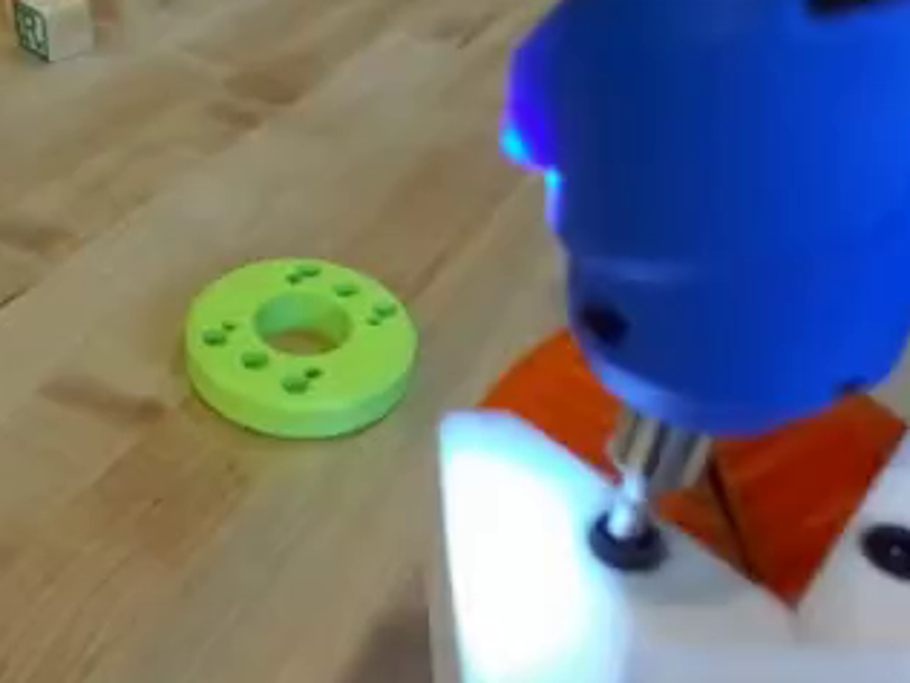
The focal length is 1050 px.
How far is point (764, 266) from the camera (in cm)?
9.6
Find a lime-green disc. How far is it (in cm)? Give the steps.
Position in the image: (300, 338)
Opposite edges: (185, 348), (416, 348)
Span in pixels = 416 - 185 = 231 px
True span: about 8.6 cm
Depth = focal length * true span / span in pixels = 1050 * 8.6 / 231 = 39.1 cm
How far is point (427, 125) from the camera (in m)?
0.58
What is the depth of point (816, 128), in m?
0.09
